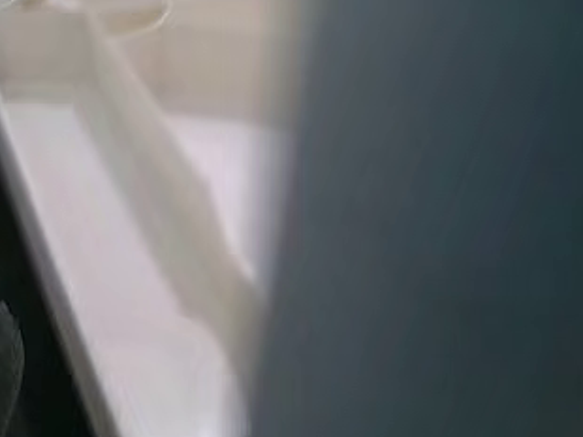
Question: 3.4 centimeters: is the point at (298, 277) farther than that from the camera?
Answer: yes

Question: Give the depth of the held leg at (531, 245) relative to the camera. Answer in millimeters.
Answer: 77 millimeters

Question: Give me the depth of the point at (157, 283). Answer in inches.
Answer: 9.1 inches

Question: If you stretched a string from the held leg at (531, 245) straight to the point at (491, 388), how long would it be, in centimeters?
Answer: 1.5 centimeters

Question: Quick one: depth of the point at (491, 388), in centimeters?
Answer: 8.0 centimeters

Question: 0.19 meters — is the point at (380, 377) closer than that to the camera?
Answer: yes

